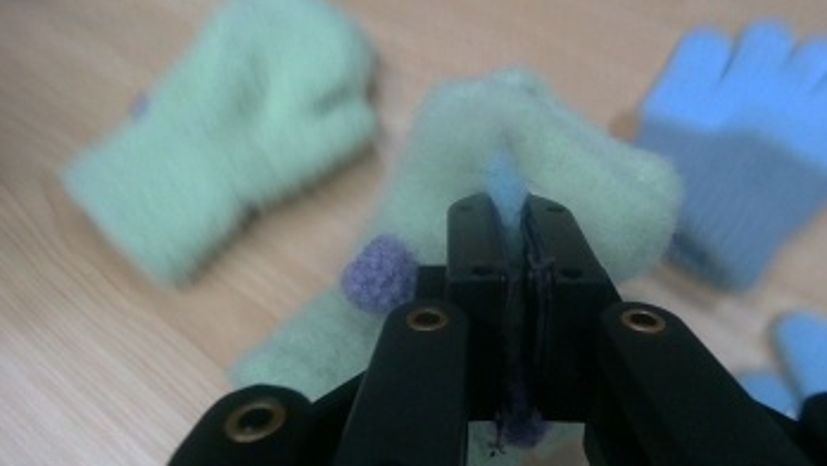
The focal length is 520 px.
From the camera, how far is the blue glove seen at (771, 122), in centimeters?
18.5 centimeters.

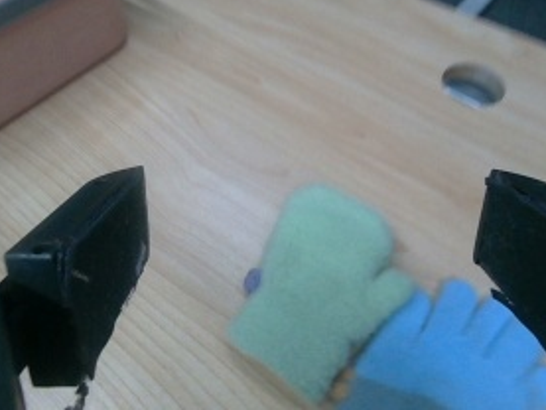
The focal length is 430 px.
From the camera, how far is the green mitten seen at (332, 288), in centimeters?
23.2 centimeters.

